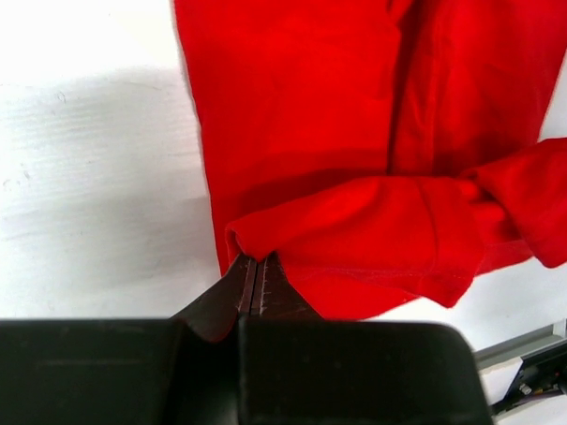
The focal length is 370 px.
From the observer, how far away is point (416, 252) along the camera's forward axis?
17.0 centimetres

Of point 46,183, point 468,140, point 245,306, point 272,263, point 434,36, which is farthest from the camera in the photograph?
point 468,140

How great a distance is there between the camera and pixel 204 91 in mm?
157

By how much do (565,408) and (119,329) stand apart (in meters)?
0.770

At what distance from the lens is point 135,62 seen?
0.145 meters

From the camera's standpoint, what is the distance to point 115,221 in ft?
0.571

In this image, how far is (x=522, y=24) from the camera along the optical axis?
19.5 centimetres

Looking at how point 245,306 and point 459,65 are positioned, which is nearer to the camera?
point 245,306

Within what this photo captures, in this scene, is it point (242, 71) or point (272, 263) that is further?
point (242, 71)

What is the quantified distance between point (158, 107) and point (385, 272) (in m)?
0.127

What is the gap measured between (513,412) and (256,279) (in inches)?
22.32

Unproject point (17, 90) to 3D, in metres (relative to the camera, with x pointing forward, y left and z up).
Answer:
(0.136, 0.101, 0.046)

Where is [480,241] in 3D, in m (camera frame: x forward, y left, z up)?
(0.177, -0.094, -0.014)

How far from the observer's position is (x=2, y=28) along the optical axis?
4.96 inches

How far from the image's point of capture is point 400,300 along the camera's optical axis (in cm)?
24.0

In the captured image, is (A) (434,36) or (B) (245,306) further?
(A) (434,36)

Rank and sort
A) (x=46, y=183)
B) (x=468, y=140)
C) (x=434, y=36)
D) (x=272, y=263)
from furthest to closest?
(x=468, y=140) → (x=434, y=36) → (x=46, y=183) → (x=272, y=263)

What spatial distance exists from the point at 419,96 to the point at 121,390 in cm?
19.7

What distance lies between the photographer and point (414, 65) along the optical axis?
187 millimetres

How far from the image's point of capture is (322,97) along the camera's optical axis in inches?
7.02

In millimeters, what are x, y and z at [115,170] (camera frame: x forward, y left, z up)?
(163, 76, 19)

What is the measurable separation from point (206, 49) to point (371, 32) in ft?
0.255

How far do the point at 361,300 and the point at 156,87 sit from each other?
164mm
